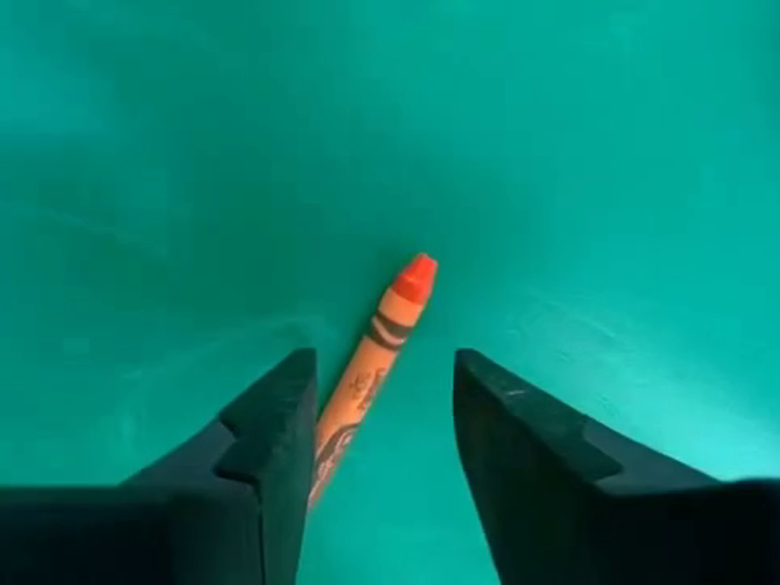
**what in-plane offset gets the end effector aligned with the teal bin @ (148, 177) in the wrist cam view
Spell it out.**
Left five centimetres; up four centimetres.

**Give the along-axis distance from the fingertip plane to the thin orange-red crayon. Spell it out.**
One centimetre.

